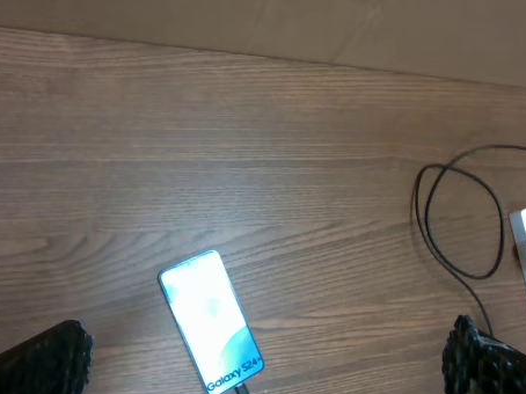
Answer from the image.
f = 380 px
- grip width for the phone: 7.2 centimetres
